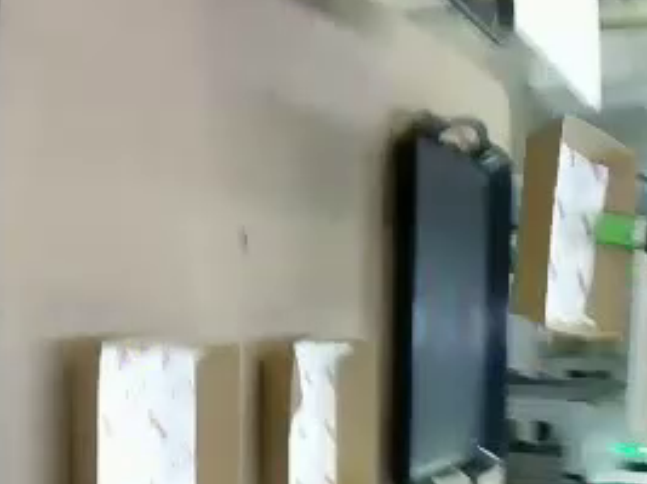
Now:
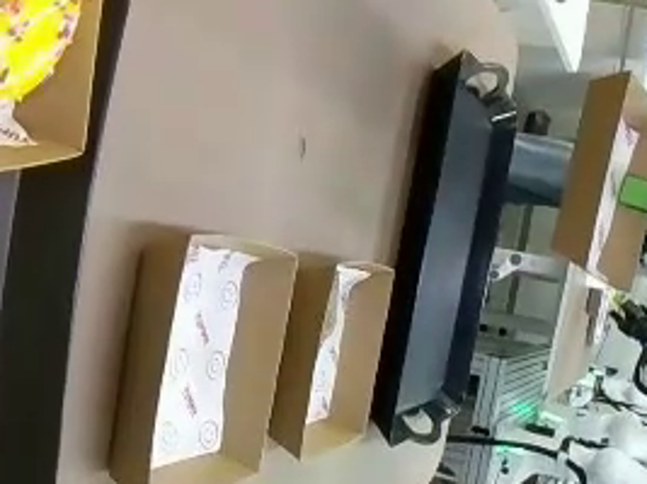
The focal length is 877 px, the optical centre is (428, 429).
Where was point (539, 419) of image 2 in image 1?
[638, 456]
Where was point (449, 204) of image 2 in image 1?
[446, 265]
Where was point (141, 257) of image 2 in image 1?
[70, 371]
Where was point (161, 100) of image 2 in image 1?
[62, 224]
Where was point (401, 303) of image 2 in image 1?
[398, 368]
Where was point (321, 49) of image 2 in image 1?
[243, 141]
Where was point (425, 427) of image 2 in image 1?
out of view
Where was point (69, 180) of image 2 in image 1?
out of view
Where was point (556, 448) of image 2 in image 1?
out of view
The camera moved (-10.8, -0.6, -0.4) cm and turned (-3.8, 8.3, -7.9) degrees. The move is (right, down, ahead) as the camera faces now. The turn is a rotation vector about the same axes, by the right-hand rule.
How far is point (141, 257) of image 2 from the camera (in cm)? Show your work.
In image 1: (70, 371)
Lens distortion: too large to triangulate
Depth by eye ≈ 42.4 cm
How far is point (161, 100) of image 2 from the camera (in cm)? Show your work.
In image 1: (62, 224)
Lens distortion: too large to triangulate
Depth by eye ≈ 40.5 cm
